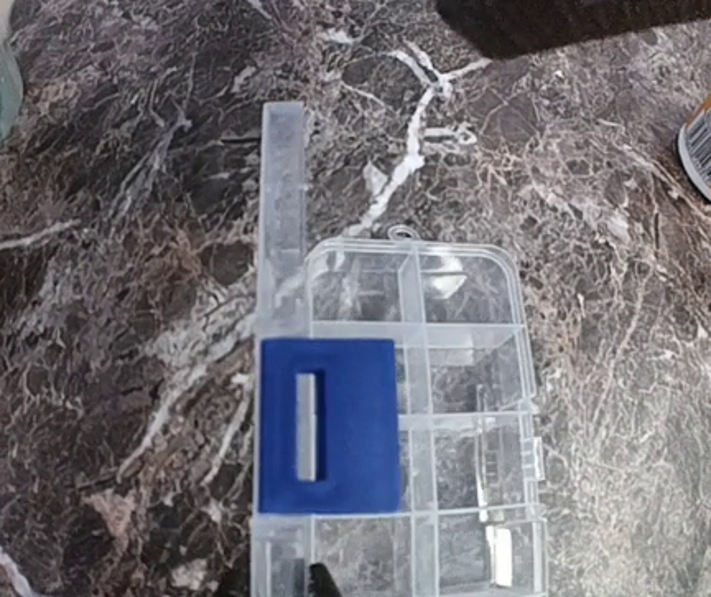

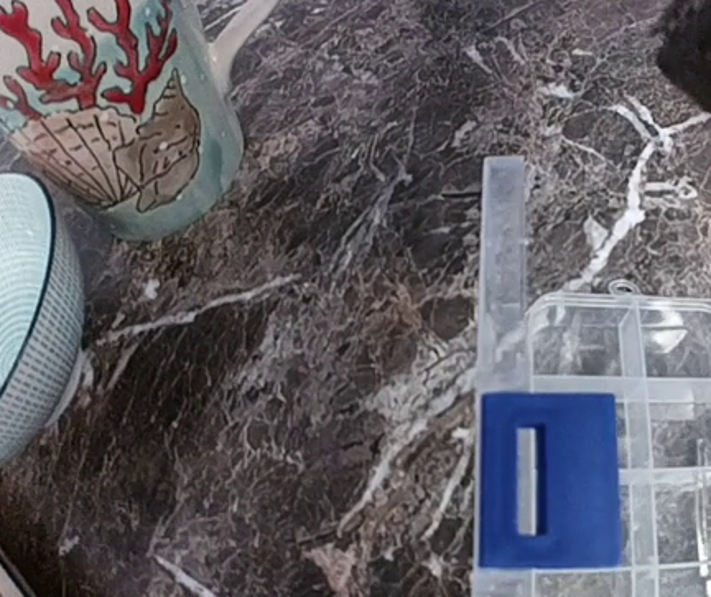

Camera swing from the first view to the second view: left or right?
Left.
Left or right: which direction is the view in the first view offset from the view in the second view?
Right.
